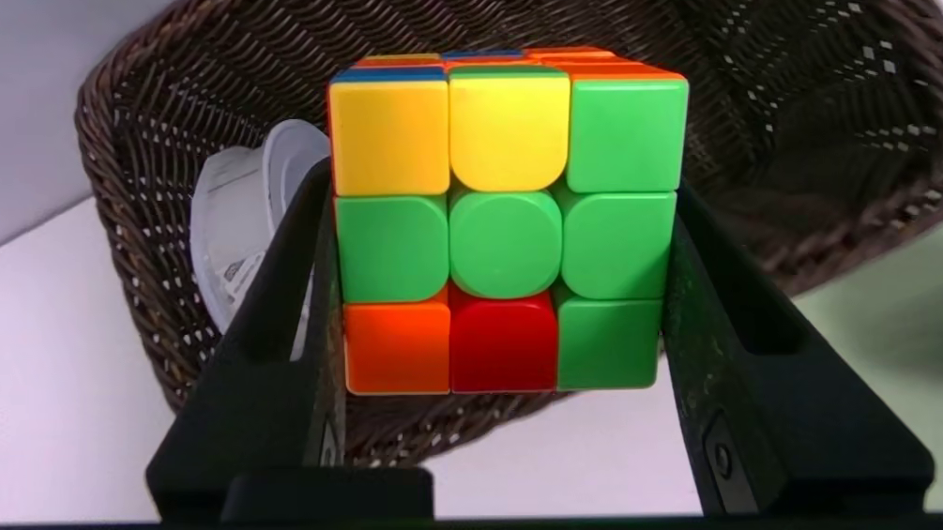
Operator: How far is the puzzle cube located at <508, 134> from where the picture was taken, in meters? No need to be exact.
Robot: 0.10m
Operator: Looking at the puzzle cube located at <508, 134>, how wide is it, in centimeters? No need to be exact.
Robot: 2cm
